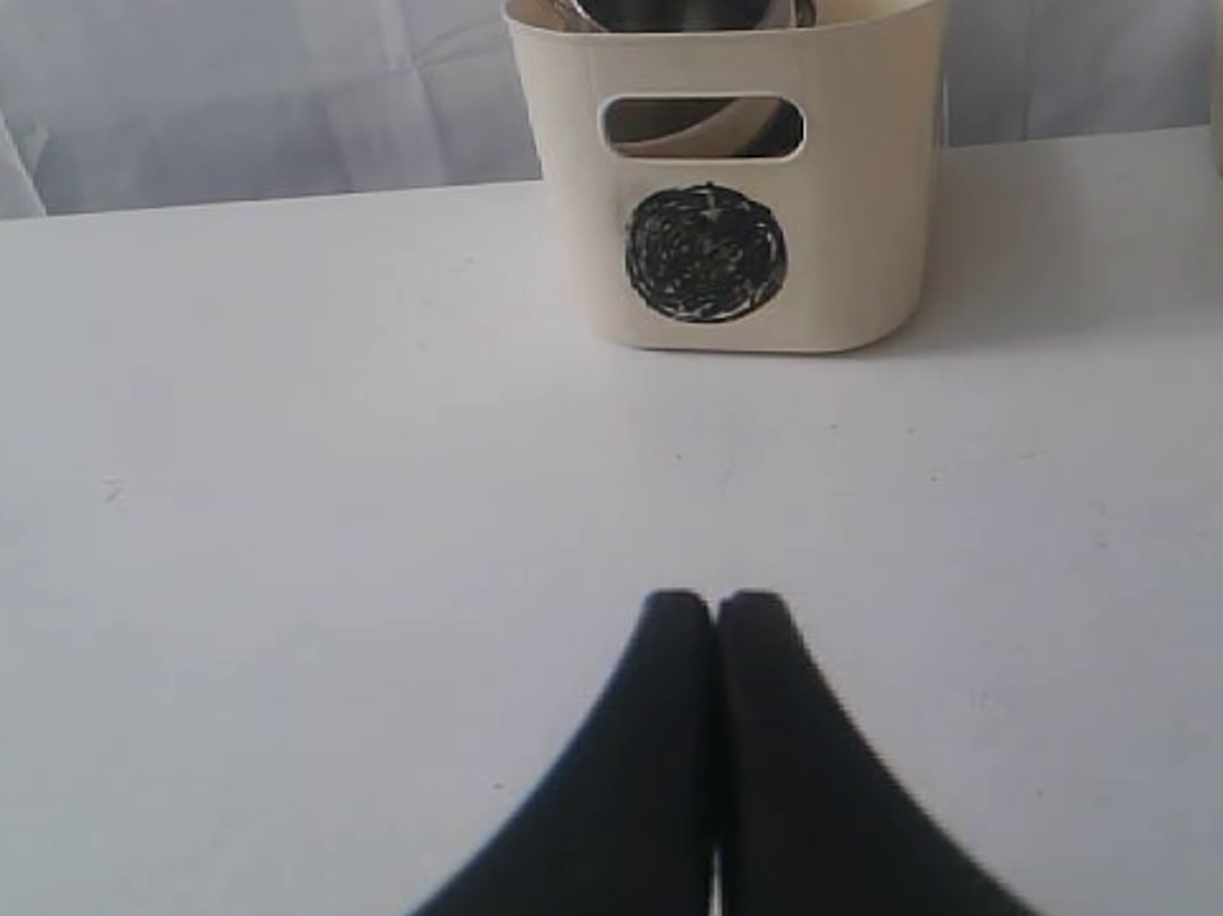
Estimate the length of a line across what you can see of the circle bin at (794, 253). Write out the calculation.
Real size ≈ 15.7 cm
Opposite edges: (532, 120), (934, 120)
Apparent size = 934 − 532 = 402 px
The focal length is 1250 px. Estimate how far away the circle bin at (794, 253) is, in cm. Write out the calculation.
Distance = focal length × real size ÷ apparent size = 1250 × 15.7 ÷ 402 = 48.8 cm
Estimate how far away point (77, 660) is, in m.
0.40
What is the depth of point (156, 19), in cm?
75.7
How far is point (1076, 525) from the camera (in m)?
0.42
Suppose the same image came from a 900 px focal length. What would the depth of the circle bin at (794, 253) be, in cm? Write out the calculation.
Distance = focal length × real size ÷ apparent size = 900 × 15.7 ÷ 402 = 35.1 cm
